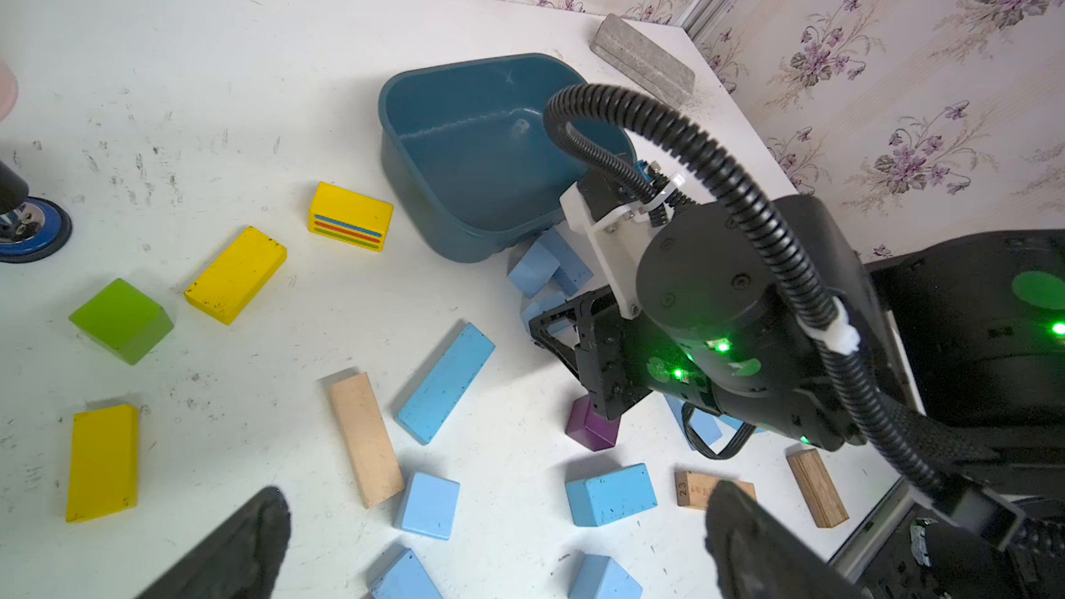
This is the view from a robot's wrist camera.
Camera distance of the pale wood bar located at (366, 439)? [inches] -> around 10.6in
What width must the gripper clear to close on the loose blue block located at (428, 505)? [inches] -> around 1.3in
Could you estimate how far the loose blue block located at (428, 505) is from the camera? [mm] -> around 255mm
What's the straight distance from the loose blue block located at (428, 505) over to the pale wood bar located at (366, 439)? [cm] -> around 5.5cm
